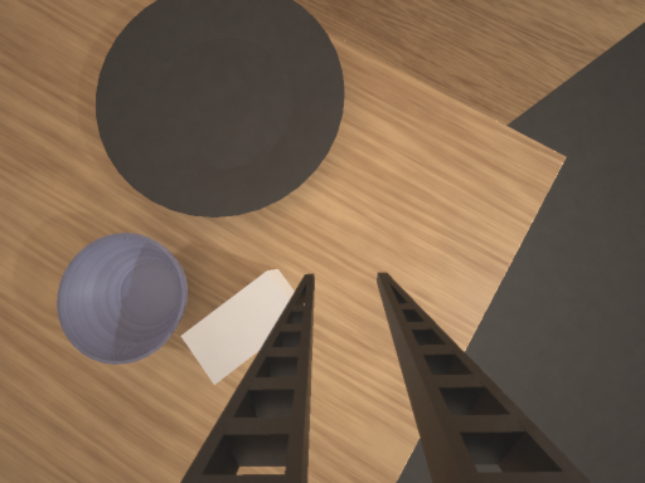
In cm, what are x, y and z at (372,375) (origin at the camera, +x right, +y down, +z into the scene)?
(5.1, 13.7, 23.5)

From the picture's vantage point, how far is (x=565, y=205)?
1.031 m

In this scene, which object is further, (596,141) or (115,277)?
(596,141)

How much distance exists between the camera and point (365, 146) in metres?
0.254

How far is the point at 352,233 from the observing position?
0.247 m

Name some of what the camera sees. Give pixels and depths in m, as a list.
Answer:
- plate (219, 103): 0.257 m
- block (238, 325): 0.196 m
- bowl (121, 298): 0.241 m

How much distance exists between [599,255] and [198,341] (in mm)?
1551

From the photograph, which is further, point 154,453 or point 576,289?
point 576,289

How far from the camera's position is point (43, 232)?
0.252 meters

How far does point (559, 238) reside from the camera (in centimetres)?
101.9

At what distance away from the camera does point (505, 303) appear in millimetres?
1000

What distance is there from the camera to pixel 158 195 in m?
0.237

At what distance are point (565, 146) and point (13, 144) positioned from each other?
1692mm

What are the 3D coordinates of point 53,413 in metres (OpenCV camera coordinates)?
(-0.276, 0.177, 0.236)

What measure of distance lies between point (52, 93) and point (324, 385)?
17.60 inches

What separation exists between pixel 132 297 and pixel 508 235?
400 millimetres

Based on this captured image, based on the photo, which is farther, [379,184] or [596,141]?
[596,141]

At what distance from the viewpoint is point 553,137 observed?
3.468 ft
